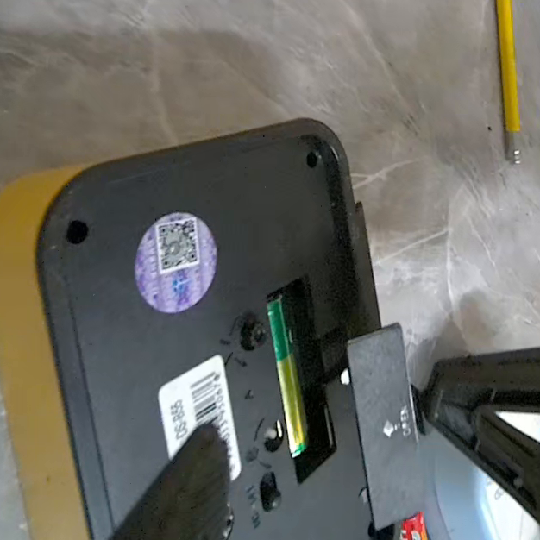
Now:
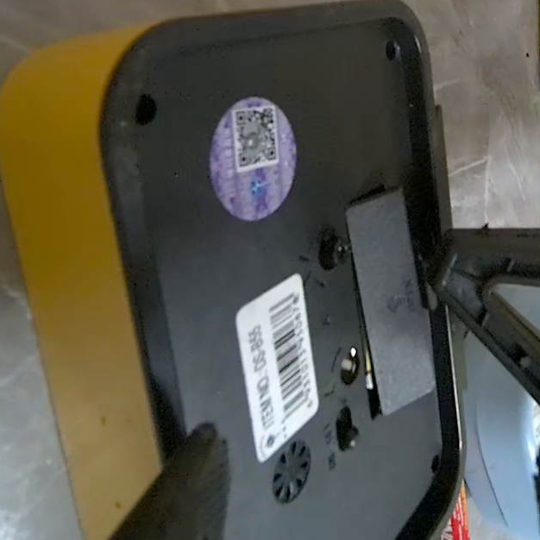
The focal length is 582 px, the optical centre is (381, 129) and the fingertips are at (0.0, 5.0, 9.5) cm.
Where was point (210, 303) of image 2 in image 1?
[134, 382]
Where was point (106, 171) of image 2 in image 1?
[41, 284]
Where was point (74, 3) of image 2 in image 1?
[34, 142]
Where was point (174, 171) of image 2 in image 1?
[102, 278]
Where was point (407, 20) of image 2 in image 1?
[323, 135]
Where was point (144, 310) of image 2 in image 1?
[69, 393]
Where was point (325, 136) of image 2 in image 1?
[245, 237]
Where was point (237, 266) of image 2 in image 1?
[160, 350]
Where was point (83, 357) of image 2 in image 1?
[35, 430]
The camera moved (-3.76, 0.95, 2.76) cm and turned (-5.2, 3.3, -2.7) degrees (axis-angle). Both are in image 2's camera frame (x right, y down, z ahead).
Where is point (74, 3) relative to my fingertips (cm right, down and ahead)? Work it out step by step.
Match in image 1: (34, 142)
Lens distortion: small
Without the rotation = (34, 142) rotated by (5.2, -3.3, 2.7) degrees = (-13, 71)
Shift in x = -13 − 74 = -87 px
Pixels from centre = -13 − 381 = -394 px
Depth = (focal length × move right − pixels from centre × move ahead) ÷ shift = (582 × (-3.76) − (-394) × 2.76) ÷ (-87) = (-2188.32 − (-1087.44)) ÷ (-87) = -1100.88 ÷ (-87) = 12.7 cm
Right of the camera = (x − centre x) × depth ÷ focal length = (74 − 381) × 12.7 ÷ 582 = -6.7 cm
Down from the camera = (y − centre y) × depth ÷ focal length = (3 − 129) × 12.7 ÷ 582 = -2.7 cm
Offset = (right, down, depth) − fingertips = (-6.7, -2.7, 12.7) − (0.0, 5.0, 9.5) = (-6.7, -7.7, 3.2) cm
If I closed now, would that point be between the fingertips? no
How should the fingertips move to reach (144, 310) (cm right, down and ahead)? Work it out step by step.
Match in image 1: (69, 393)
Lens distortion: small
Without the rotation = (69, 393) rotated by (5.2, -3.3, 2.7) degrees = (26, 324)
Shift in x = 26 − 144 = -118 px
Pixels from centre = 26 − 381 = -355 px
Depth = (focal length × move right − pixels from centre × move ahead) ÷ shift = (582 × (-3.76) − (-355) × 2.76) ÷ (-118) = (-2188.32 − (-979.8)) ÷ (-118) = -1208.52 ÷ (-118) = 10.2 cm
Right of the camera ≈ -4.2 cm
Down from the camera ≈ 3.0 cm
Offset = (right, down, depth) − fingertips = (-4.2, 3.0, 10.2) − (0.0, 5.0, 9.5) = (-4.2, -2.0, 0.7) cm
If I closed now, would that point be between the fingertips? no
